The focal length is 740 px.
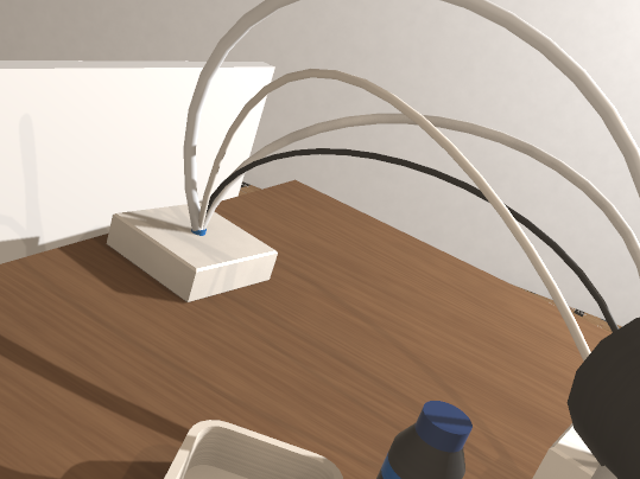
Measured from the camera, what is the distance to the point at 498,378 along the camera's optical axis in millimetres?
683

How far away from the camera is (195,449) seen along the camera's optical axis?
0.439m

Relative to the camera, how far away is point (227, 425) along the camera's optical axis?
0.445 metres

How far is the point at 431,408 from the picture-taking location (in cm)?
42.0

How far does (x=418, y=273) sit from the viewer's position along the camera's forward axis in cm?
86.1

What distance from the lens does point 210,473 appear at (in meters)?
0.447

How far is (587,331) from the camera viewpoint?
0.862 metres

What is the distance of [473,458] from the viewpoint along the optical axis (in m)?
0.553

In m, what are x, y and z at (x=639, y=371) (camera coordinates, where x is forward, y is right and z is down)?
(0.271, 0.118, 0.049)

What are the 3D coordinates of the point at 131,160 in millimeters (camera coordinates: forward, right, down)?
(832, -210, -87)

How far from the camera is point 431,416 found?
0.412 m

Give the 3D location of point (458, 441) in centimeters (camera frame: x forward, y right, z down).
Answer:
(40.8, 7.8, 11.3)
